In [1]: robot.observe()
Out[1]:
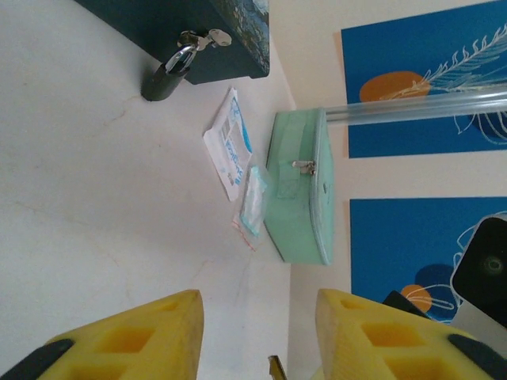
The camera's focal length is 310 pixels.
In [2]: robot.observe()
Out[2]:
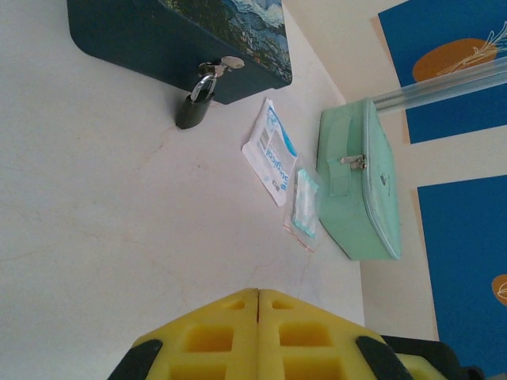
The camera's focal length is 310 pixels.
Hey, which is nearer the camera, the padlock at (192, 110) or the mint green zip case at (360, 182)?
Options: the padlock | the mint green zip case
the padlock
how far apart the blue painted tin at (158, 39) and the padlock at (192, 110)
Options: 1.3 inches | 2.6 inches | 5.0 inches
2.6 inches
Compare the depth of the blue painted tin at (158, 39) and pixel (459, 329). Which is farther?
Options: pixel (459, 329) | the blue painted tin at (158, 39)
pixel (459, 329)
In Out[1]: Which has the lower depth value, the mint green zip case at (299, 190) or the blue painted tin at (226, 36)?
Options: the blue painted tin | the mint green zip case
the blue painted tin
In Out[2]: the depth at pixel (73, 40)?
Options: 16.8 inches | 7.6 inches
7.6 inches
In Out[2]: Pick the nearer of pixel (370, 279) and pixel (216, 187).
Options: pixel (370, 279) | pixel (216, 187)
pixel (216, 187)
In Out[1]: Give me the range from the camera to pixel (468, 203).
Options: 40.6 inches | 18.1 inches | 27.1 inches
27.1 inches
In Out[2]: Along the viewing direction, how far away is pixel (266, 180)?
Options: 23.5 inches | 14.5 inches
14.5 inches
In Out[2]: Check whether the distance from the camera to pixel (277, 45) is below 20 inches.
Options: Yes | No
Yes
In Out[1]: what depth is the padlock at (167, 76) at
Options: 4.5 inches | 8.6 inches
8.6 inches
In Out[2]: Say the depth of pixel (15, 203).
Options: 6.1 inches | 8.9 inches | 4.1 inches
6.1 inches
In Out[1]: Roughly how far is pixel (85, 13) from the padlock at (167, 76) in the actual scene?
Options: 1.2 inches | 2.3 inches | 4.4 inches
2.3 inches
